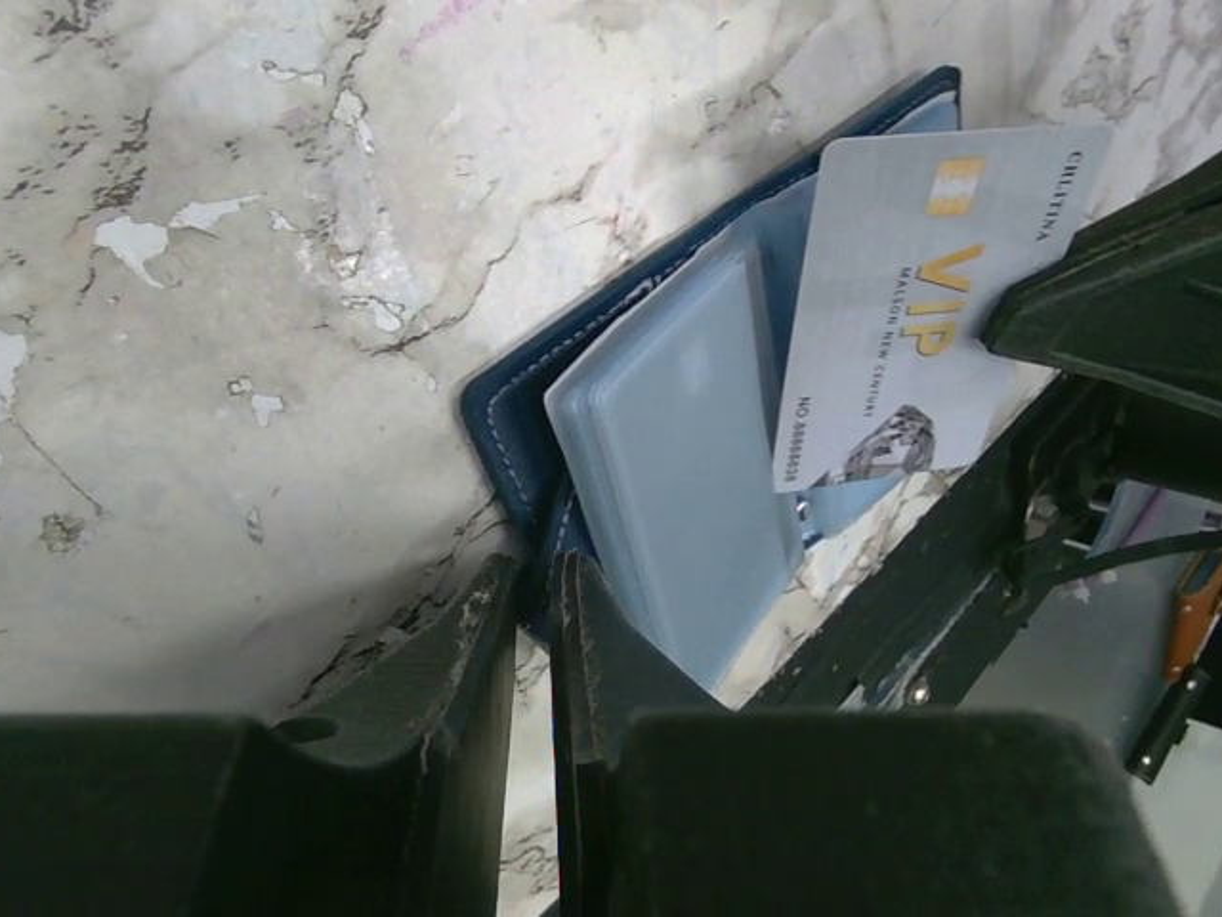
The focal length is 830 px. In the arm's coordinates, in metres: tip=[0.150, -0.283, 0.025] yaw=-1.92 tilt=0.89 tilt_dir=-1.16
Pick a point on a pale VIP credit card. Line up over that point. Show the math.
Pale VIP credit card: pixel (946, 209)
Spot straight below the gripper: (499, 553)
Offset right in the picture: about 0.075 m
Offset up in the picture: about 0.063 m
Picture right, in the arm's axes = (cos(yaw), sin(yaw)) = (cos(-1.92), sin(-1.92)) = (-0.342, -0.940)
Picture up, in the arm's axes = (-sin(yaw), cos(yaw)) = (0.940, -0.342)
Move = offset right * picture right + offset up * picture up = 0.075 * (-0.342, -0.940) + 0.063 * (0.940, -0.342) = (0.034, -0.092) m
Goal = tip + move = (0.150, -0.283) + (0.034, -0.092) = (0.184, -0.375) m
Length of the move = sqrt(0.034^2 + (-0.092)^2) = 0.098 m
Lined up to begin with (within 0.02 m)? 0.098 >= 0.02, so no
